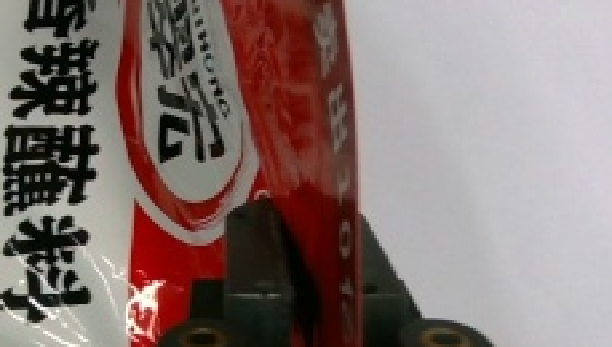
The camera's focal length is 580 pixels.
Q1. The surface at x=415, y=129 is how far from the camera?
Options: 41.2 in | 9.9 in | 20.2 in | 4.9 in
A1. 9.9 in

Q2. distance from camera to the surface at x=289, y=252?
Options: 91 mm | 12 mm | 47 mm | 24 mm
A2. 91 mm

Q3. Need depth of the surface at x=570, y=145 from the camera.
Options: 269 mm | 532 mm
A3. 269 mm

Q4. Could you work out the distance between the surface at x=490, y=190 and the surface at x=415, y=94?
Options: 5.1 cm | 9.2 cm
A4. 5.1 cm

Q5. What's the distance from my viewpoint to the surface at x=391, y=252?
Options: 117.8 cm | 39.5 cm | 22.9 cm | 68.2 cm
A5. 22.9 cm

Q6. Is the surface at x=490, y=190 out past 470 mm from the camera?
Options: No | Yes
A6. No

